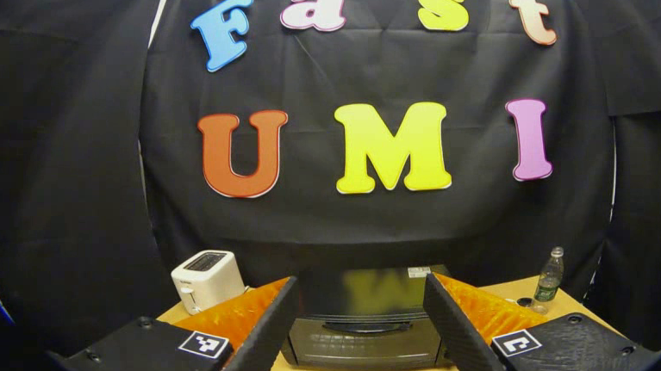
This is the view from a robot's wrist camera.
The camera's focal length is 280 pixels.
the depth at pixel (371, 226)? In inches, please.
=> It's about 29.0 in away.
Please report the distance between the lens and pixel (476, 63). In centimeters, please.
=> It's roughly 68.6 cm from the lens.
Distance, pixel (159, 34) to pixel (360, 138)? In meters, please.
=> Best guess: 0.909 m.
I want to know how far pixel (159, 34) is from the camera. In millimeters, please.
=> It's 752 mm away.
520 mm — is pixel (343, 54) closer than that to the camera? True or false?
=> false
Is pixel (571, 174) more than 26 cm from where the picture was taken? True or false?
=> true
